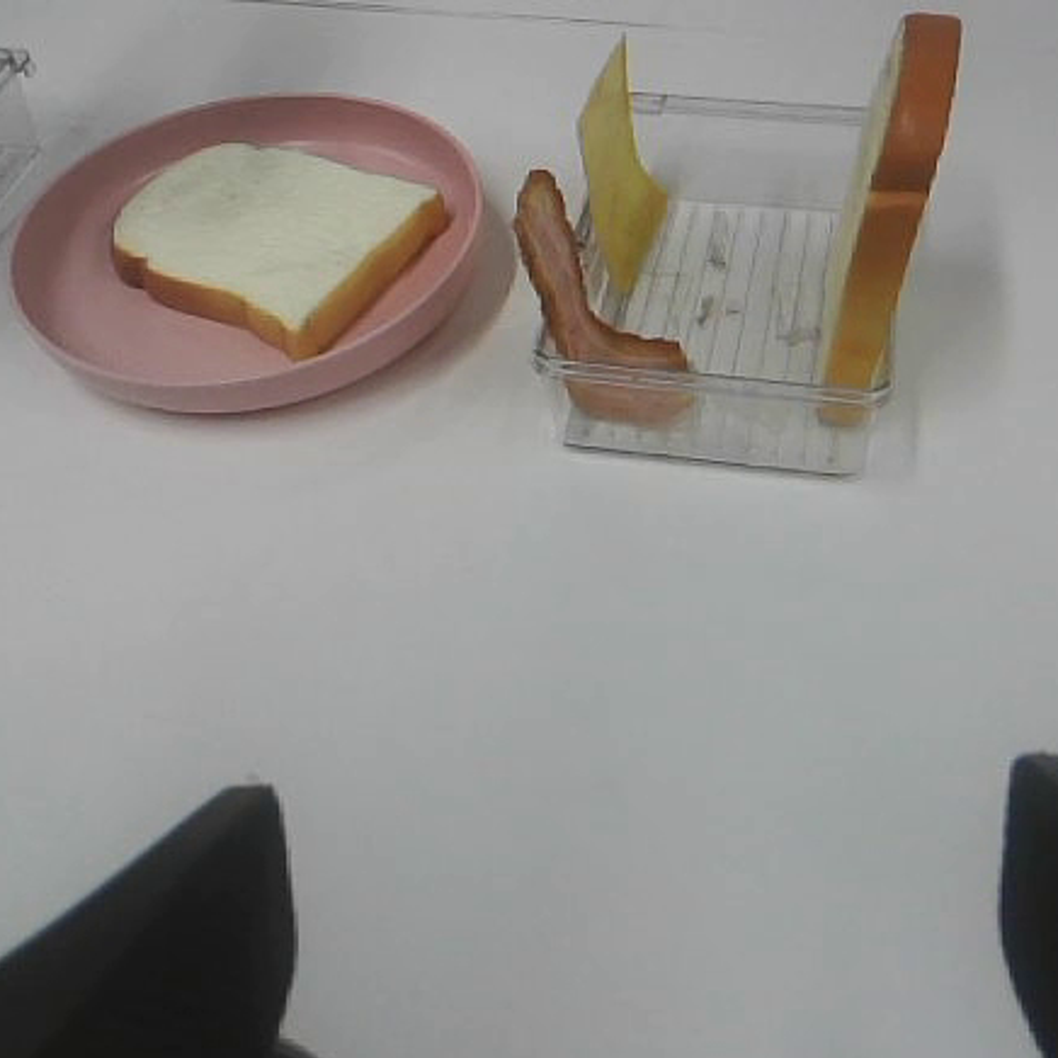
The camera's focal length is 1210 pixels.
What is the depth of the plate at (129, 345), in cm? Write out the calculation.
Actual span ≈ 19.7 cm
Edges: (12, 287), (478, 221)
Span in the image = √((478 - 12)² + (287 - 221)²) = 471 px
Distance = focal length × actual span / span in the image = 1210 × 19.7 / 471 = 50.6 cm
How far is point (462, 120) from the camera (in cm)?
63.5
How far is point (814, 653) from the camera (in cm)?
41.7
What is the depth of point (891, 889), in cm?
36.2
